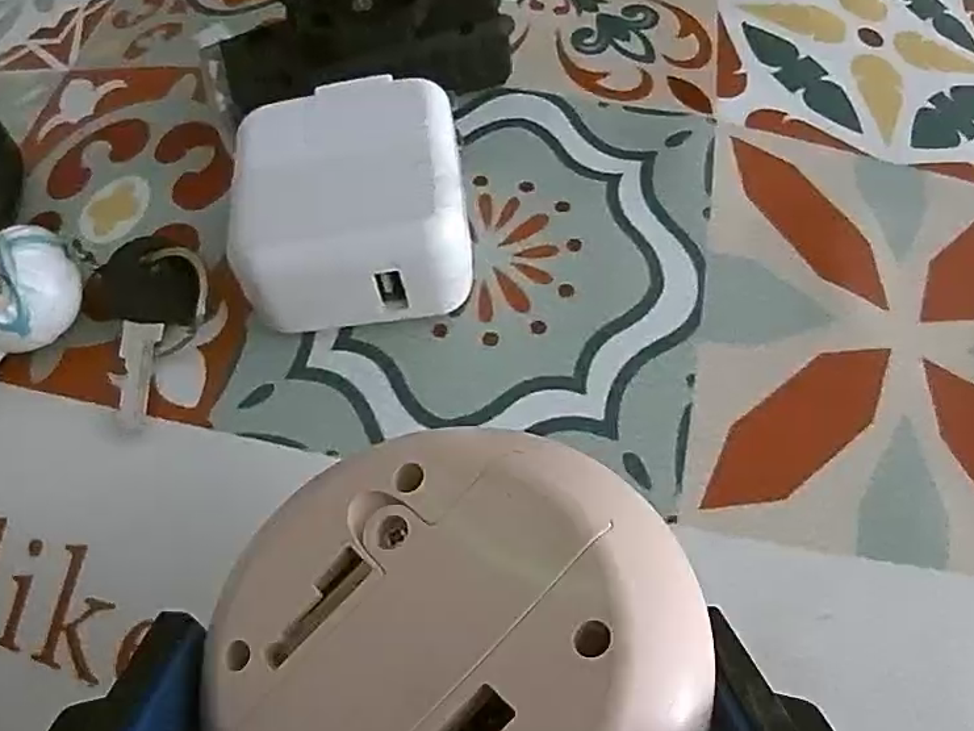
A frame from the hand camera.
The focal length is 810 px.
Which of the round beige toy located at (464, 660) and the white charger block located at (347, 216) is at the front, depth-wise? The round beige toy is in front.
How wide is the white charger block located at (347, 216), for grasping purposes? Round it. Maybe 4 cm.
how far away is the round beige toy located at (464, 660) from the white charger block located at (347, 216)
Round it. Estimated: 8 cm.
